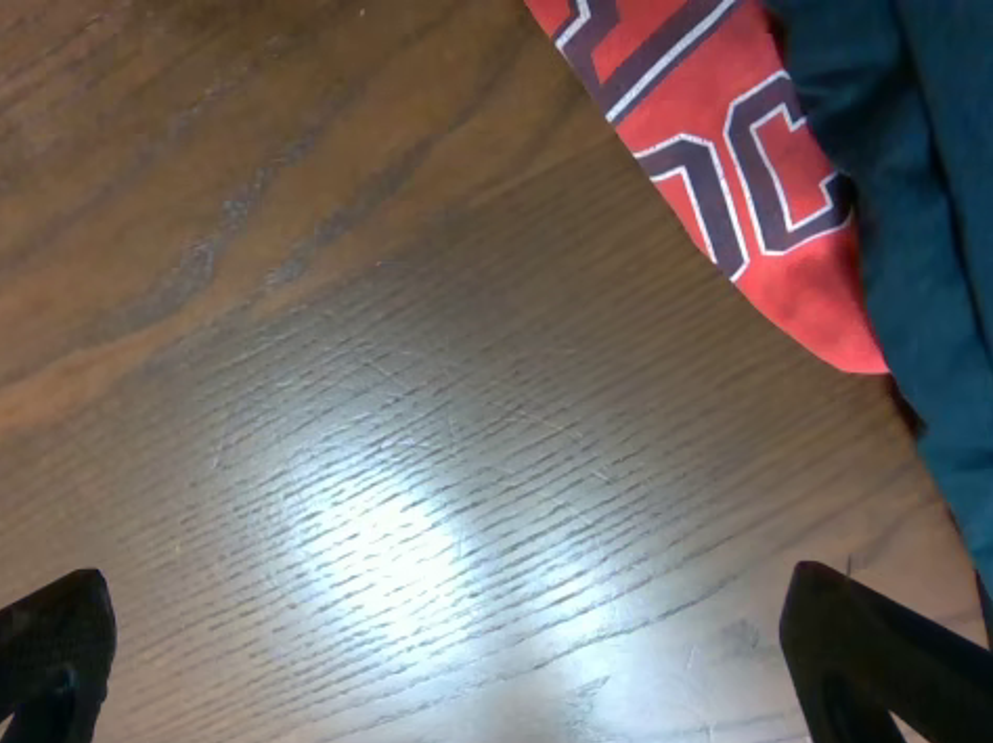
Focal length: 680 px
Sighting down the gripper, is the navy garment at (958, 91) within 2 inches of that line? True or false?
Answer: false
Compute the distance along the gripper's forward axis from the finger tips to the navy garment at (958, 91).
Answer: 98 millimetres
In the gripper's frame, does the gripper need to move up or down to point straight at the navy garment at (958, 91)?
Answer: up
